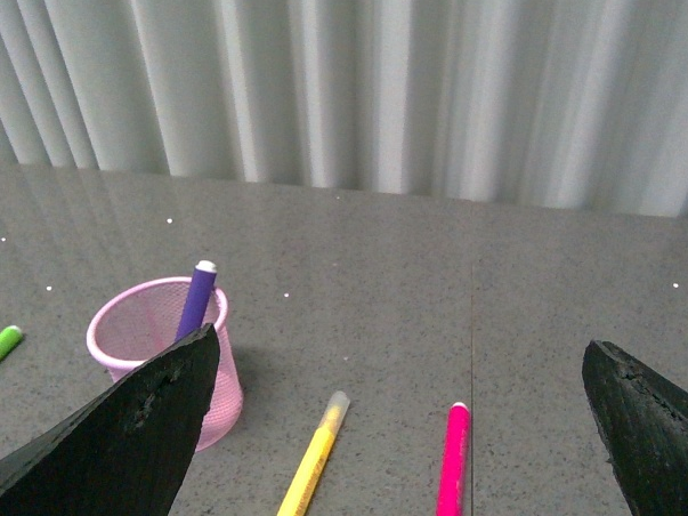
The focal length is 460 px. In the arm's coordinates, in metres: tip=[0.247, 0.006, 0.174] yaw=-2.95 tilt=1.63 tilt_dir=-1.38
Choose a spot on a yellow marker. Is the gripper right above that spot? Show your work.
Yellow marker: at (302, 486)
Spot straight below the gripper: below the image
Error right in the image ≈ -0.054 m
Error up in the image ≈ 0.110 m
Image right, in the arm's axes = (cos(yaw), sin(yaw)) = (cos(-2.95), sin(-2.95)) = (-0.982, -0.190)
Image up, in the arm's axes = (-sin(yaw), cos(yaw)) = (0.190, -0.982)
Move = error right · image right + error up · image up = -0.054 · (-0.982, -0.190) + 0.110 · (0.190, -0.982) = (0.074, -0.098) m
New position = tip + move = (0.247, 0.006) + (0.074, -0.098) = (0.321, -0.092) m
Length of the move = √(0.074² + (-0.098)²) = 0.123 m
Lined up (within 0.02 m)? 0.123 ≥ 0.02, so no
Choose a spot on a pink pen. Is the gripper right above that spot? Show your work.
Pink pen: at (458, 427)
Spot straight below the gripper: below the image
Error right in the image ≈ 0.052 m
Error up in the image ≈ 0.155 m
Image right, in the arm's axes = (cos(yaw), sin(yaw)) = (cos(-2.95), sin(-2.95)) = (-0.982, -0.190)
Image up, in the arm's axes = (-sin(yaw), cos(yaw)) = (0.190, -0.982)
Move = error right · image right + error up · image up = 0.052 · (-0.982, -0.190) + 0.155 · (0.190, -0.982) = (-0.022, -0.162) m
New position = tip + move = (0.247, 0.006) + (-0.022, -0.162) = (0.225, -0.156) m
Length of the move = √((-0.022)² + (-0.162)²) = 0.163 m
Lined up (within 0.02 m)? 0.163 ≥ 0.02, so no
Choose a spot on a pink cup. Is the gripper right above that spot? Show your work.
Pink cup: at (132, 328)
Spot straight below the gripper: below the image
Error right in the image ≈ -0.186 m
Error up in the image ≈ 0.193 m
Image right, in the arm's axes = (cos(yaw), sin(yaw)) = (cos(-2.95), sin(-2.95)) = (-0.982, -0.190)
Image up, in the arm's axes = (-sin(yaw), cos(yaw)) = (0.190, -0.982)
Move = error right · image right + error up · image up = -0.186 · (-0.982, -0.190) + 0.193 · (0.190, -0.982) = (0.219, -0.154) m
New position = tip + move = (0.247, 0.006) + (0.219, -0.154) = (0.466, -0.148) m
Length of the move = √(0.219² + (-0.154)²) = 0.268 m
Lined up (within 0.02 m)? 0.268 ≥ 0.02, so no
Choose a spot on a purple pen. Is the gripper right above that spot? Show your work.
Purple pen: at (203, 275)
Spot straight below the gripper: below the image
Error right in the image ≈ -0.120 m
Error up in the image ≈ 0.185 m
Image right, in the arm's axes = (cos(yaw), sin(yaw)) = (cos(-2.95), sin(-2.95)) = (-0.982, -0.190)
Image up, in the arm's axes = (-sin(yaw), cos(yaw)) = (0.190, -0.982)
Move = error right · image right + error up · image up = -0.120 · (-0.982, -0.190) + 0.185 · (0.190, -0.982) = (0.153, -0.159) m
New position = tip + move = (0.247, 0.006) + (0.153, -0.159) = (0.400, -0.153) m
Length of the move = √(0.153² + (-0.159)²) = 0.221 m
Lined up (within 0.02 m)? 0.221 ≥ 0.02, so no
